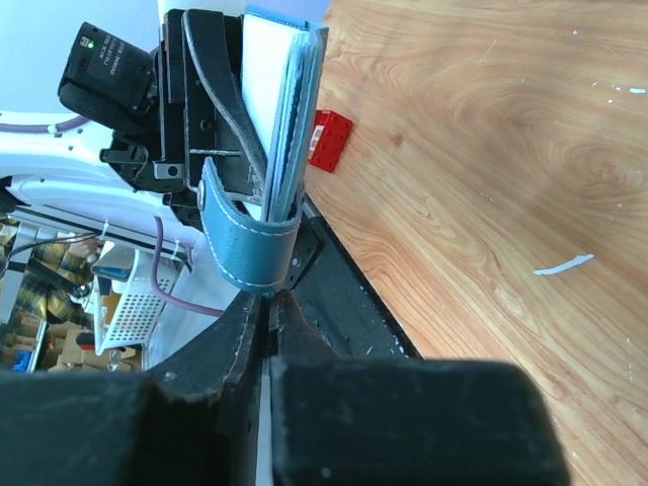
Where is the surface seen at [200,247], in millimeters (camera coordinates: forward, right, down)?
(833, -241, 9)

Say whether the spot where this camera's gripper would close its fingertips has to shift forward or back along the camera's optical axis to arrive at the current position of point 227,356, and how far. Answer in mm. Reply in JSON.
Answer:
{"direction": "back", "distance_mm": 66}

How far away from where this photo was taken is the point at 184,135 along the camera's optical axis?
0.839 ft

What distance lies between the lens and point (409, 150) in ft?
1.337

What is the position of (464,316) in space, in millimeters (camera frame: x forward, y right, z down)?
(309, 96, 51)

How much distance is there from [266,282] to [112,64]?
0.242m

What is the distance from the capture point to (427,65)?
42.2cm

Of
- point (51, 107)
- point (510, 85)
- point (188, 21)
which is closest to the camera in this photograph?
point (188, 21)

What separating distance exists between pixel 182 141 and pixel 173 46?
0.053 meters

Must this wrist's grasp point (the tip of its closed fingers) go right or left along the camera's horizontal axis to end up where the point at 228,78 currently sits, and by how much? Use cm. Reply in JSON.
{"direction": "left", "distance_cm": 3.3}

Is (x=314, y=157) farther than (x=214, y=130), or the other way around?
(x=314, y=157)

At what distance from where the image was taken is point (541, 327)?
0.264 metres

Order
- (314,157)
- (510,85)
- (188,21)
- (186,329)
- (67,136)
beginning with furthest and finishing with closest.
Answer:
(186,329)
(314,157)
(67,136)
(510,85)
(188,21)

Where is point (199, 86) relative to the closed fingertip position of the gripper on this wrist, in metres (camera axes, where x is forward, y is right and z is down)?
(0.092, -0.052, -0.106)

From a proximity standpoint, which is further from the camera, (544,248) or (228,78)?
(544,248)

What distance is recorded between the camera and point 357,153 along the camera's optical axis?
1.573 ft

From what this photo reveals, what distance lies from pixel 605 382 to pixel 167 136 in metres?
0.273

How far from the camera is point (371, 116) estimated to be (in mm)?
478

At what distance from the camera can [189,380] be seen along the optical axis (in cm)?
6.9

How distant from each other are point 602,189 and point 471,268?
0.093 meters

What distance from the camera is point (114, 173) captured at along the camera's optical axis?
39.1 cm

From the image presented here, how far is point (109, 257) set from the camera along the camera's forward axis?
0.831 metres

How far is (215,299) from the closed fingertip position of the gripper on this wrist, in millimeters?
578

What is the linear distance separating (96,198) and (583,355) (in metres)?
0.471

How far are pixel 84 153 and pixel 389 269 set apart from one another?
0.295 metres

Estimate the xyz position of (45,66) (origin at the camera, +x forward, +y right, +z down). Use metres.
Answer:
(0.627, -0.430, -0.273)

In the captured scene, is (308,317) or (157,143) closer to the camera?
(157,143)
